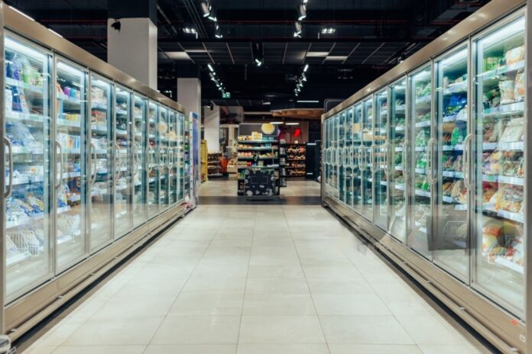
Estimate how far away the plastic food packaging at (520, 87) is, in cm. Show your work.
Edge pixels: (519, 71), (519, 100)
Actual span: about 19.4 cm
Span in the image = 100 - 71 = 29 px
Focal length: about 490 px
Depth = focal length * actual span / span in the image = 490 * 19.4 / 29 = 327.8 cm
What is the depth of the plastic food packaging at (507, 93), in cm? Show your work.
Edge pixels: (505, 79), (508, 103)
Actual span: about 16.7 cm
Span in the image = sqrt((508 - 505)^2 + (103 - 79)^2) = 24 px
Depth = focal length * actual span / span in the image = 490 * 16.7 / 24 = 341.0 cm
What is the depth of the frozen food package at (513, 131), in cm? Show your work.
Edge pixels: (499, 139), (523, 139)
Actual span: about 16.4 cm
Span in the image = 523 - 499 = 24 px
Depth = focal length * actual span / span in the image = 490 * 16.4 / 24 = 334.8 cm
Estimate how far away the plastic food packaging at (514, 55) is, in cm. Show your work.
Edge pixels: (504, 58), (525, 51)
Actual span: about 14.5 cm
Span in the image = sqrt((525 - 504)^2 + (58 - 51)^2) = 22 px
Depth = focal length * actual span / span in the image = 490 * 14.5 / 22 = 323.0 cm
